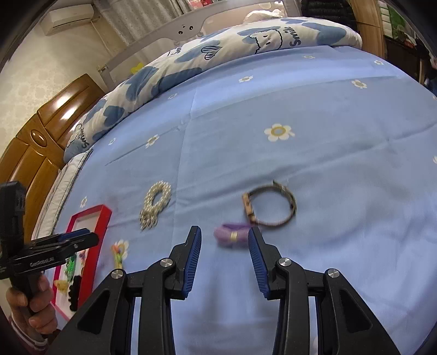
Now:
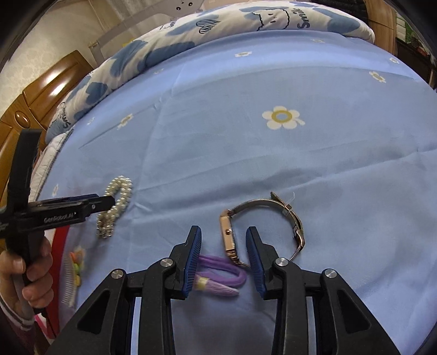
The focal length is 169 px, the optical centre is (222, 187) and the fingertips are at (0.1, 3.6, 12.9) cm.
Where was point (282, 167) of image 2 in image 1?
[280, 165]
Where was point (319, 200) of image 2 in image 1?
[306, 182]
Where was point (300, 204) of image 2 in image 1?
[293, 185]
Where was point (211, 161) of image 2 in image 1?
[231, 165]
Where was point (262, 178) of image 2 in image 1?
[267, 173]
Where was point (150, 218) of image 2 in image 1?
[190, 208]
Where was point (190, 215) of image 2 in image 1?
[220, 201]
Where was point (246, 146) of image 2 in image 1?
[254, 154]
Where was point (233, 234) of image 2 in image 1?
[250, 209]
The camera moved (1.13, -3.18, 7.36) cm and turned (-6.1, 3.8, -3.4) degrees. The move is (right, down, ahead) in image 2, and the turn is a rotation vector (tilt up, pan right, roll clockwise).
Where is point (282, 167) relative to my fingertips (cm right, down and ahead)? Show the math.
Match in image 1: (280, 165)
Lens distortion: small
Without the rotation = (280, 165) rotated by (6.1, -3.8, 3.4) degrees = (270, 150)
Disparity in y = 150 − 167 = -17 px
Pixels from centre = 150 − 187 = -37 px
Depth = (focal length × move down − pixels from centre × move ahead) ÷ disparity = (169 × (-3.18) − (-37) × 7.36) ÷ (-17) = (-537.42 − (-272.32)) ÷ (-17) = -265.1 ÷ (-17) = 15.6 cm
Right of the camera ≈ 5.9 cm
Down from the camera ≈ -2.0 cm
From the fingertips = (right, down, depth) − fingertips = (5.9, -2.0, 15.6) − (0.1, 3.6, 12.9) = (5.8, -5.6, 2.7) cm
If I closed now, would that point be between the fingertips? no
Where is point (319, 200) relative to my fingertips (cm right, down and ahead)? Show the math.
Match in image 1: (306, 182)
Lens distortion: noticeable, but triangulation still works here
Without the rotation = (306, 182) rotated by (6.1, -3.8, 3.4) degrees = (294, 169)
Disparity in y = 169 − 200 = -31 px
Pixels from centre = 169 − 187 = -18 px
Depth = (focal length × move down − pixels from centre × move ahead) ÷ disparity = (169 × (-3.18) − (-18) × 7.36) ÷ (-31) = (-537.42 − (-132.48)) ÷ (-31) = -404.94 ÷ (-31) = 13.1 cm
Right of the camera ≈ 8.6 cm
Down from the camera ≈ 1.2 cm
From the fingertips = (right, down, depth) − fingertips = (8.6, 1.2, 13.1) − (0.1, 3.6, 12.9) = (8.5, -2.4, 0.2) cm
If I closed now, would that point be between the fingertips? no
